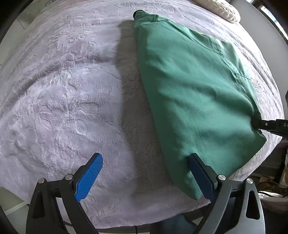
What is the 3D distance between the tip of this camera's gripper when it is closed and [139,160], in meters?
0.031

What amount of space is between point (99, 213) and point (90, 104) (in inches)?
7.34

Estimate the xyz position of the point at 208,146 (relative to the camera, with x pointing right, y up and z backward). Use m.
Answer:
(0.077, -0.028, -0.113)

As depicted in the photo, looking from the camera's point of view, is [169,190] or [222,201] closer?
[222,201]

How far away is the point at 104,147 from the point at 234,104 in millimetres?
214

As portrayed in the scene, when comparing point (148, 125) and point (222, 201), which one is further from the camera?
point (148, 125)

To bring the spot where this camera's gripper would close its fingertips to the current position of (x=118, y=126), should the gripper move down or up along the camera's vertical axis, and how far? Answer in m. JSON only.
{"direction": "up", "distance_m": 0.029}

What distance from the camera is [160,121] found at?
12.8 centimetres

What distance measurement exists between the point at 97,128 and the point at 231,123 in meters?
0.200

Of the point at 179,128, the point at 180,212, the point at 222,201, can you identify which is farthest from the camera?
the point at 180,212

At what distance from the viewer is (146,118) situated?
0.166 metres

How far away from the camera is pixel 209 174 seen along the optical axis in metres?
0.070

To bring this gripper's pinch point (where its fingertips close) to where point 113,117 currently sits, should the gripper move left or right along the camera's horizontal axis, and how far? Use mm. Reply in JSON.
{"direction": "left", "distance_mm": 44}

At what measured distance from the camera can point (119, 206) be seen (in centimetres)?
13.9

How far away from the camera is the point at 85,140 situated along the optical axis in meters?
0.150

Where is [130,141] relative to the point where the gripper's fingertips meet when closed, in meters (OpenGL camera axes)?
(-0.019, 0.008, -0.027)

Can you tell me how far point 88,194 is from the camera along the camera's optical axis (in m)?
0.134

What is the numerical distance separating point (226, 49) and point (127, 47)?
0.234 metres

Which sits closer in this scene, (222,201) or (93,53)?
(222,201)

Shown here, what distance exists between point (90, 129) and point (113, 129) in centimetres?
3.6

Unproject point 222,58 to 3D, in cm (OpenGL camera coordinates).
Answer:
(15.3, 12.6, -15.0)

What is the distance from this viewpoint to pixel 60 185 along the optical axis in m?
0.054

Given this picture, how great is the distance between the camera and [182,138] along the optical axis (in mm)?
114

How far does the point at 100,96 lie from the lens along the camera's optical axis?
0.164m

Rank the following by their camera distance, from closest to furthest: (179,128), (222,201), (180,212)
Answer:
(222,201) → (179,128) → (180,212)

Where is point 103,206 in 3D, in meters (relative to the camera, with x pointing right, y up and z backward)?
(-0.066, -0.137, -0.134)

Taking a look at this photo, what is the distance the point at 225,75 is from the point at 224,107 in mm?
69
